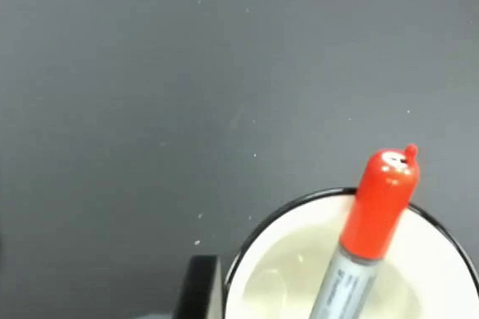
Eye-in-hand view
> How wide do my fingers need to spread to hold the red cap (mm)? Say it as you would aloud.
fifteen millimetres
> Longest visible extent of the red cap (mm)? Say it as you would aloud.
thirty-four millimetres
